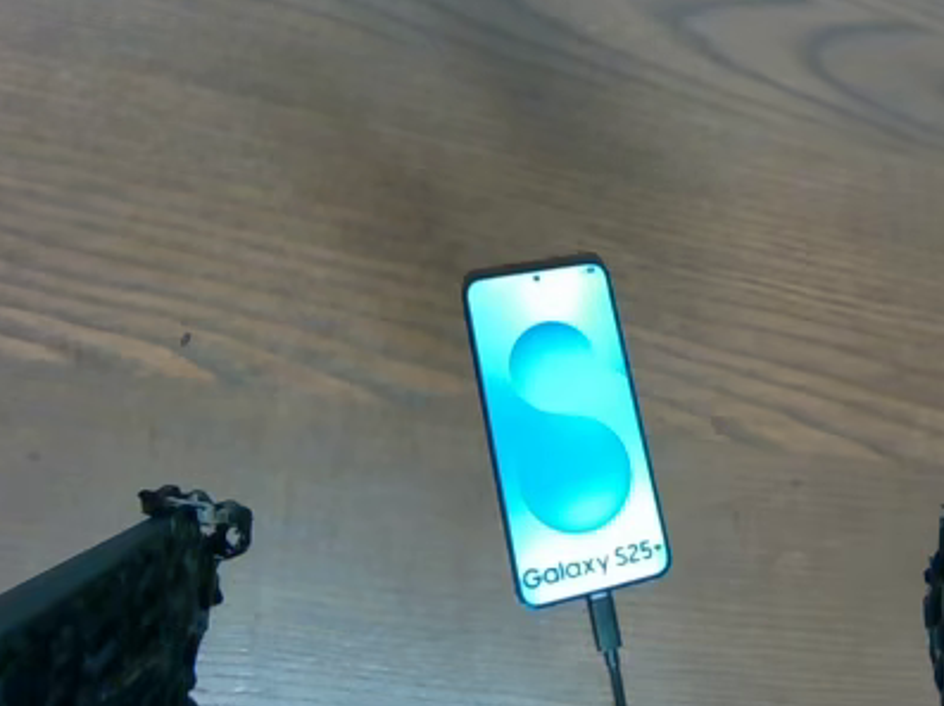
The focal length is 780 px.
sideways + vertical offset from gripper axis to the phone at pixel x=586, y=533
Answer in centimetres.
right: 0.1 / down: 19.0
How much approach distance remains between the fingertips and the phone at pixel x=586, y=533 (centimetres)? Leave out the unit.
20.6
